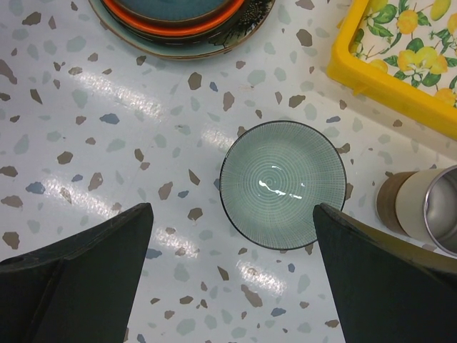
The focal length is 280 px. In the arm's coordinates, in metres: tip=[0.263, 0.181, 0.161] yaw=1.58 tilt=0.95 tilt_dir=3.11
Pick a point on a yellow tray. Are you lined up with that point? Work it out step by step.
Yellow tray: pixel (354, 73)
Where the gripper would land if lowered vertically: (226, 204)
Offset right in the image: about 0.114 m
Offset up in the image: about 0.116 m
Image right, in the arm's axes = (cos(yaw), sin(yaw)) = (cos(1.58), sin(1.58)) = (-0.009, 1.000)
Image up, in the arm's axes = (-sin(yaw), cos(yaw)) = (-1.000, -0.009)
Move = offset right * image right + offset up * image up = 0.114 * (-0.009, 1.000) + 0.116 * (-1.000, -0.009) = (-0.117, 0.113) m
New position = tip + move = (0.263, 0.181) + (-0.117, 0.113) = (0.146, 0.294) m
Distance to move = sqrt((-0.117)^2 + 0.113^2) = 0.163 m
Lined up (within 0.02 m)? 0.163 >= 0.02, so no
